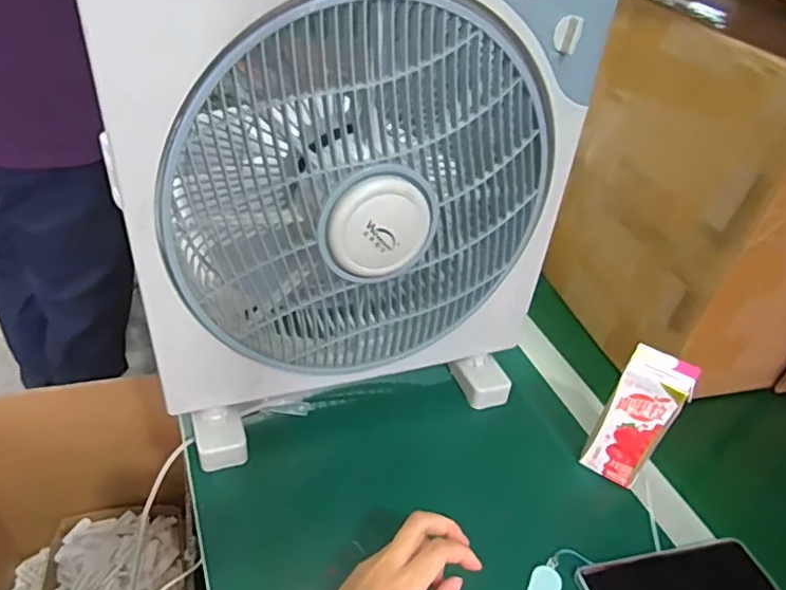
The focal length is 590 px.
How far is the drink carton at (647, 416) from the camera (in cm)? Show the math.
Edges: (672, 355), (608, 480)
Physical span ≈ 12.8 cm
Apparent span = √((672 - 608)² + (480 - 355)²) = 140 px
Distance from the camera = focal length × physical span / apparent span = 590 × 12.8 / 140 = 53.9 cm
